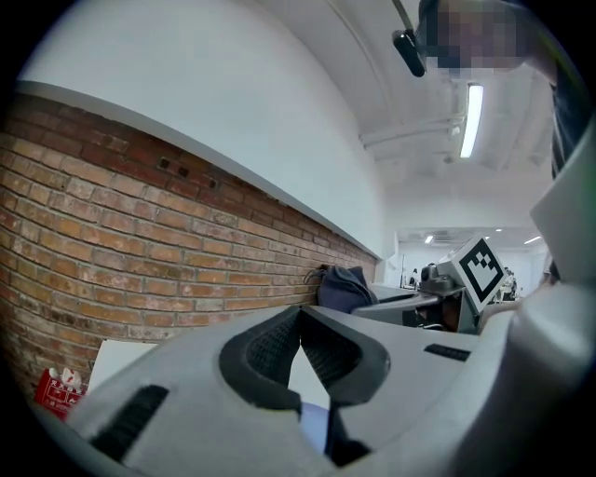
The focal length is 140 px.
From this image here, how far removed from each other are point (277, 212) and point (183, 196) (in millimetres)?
439

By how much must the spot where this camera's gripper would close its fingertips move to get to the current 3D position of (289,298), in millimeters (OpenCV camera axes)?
(-63, 313, 698)

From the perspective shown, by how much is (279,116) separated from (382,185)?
279.0 cm

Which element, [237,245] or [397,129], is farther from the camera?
[397,129]

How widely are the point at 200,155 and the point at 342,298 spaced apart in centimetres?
56.8

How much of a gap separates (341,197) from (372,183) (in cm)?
120.8

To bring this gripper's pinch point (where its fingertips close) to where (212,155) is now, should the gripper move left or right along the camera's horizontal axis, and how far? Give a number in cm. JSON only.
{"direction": "left", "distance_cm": 28.8}

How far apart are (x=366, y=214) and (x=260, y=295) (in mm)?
1458

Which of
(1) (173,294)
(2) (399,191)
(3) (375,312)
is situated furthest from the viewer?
(2) (399,191)

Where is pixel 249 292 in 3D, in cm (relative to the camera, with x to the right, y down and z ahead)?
(-22.8, 25.2, 61.1)

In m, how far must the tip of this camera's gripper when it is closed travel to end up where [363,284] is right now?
0.093

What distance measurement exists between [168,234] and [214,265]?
20.6 cm

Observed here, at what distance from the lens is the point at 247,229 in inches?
23.92

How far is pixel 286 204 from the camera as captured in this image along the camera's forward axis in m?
0.784

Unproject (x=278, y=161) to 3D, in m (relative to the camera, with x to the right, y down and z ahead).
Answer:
(-0.083, -0.326, 0.555)

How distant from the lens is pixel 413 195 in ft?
8.335

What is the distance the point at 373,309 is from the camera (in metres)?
0.133

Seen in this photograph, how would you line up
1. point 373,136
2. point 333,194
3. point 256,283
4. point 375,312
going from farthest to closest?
point 373,136 > point 333,194 > point 256,283 > point 375,312

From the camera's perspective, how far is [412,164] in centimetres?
207.6

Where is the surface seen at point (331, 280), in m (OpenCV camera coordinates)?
(0.045, 0.058, 0.182)

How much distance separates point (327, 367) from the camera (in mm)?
66

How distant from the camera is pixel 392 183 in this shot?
2751 millimetres

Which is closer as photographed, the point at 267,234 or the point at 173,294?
the point at 173,294

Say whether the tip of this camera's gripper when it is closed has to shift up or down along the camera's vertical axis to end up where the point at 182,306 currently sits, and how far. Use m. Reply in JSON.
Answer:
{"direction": "down", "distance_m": 0.196}

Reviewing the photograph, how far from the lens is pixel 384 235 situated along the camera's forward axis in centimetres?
266.9

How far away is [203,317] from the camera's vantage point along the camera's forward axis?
447mm

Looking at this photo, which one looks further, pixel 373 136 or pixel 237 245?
pixel 373 136
